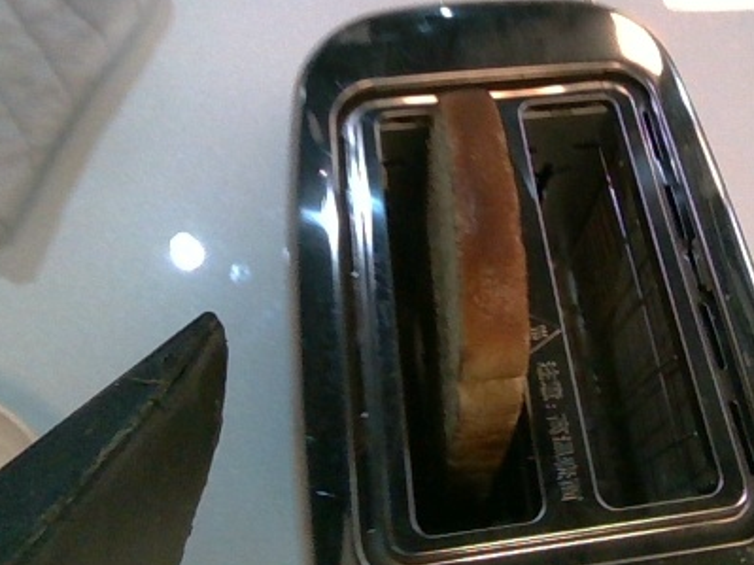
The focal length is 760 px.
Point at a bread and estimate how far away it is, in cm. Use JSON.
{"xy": [477, 252], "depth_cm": 21.4}
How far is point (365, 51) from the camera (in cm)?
29.6
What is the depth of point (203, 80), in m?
0.519
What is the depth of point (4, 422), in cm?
37.3
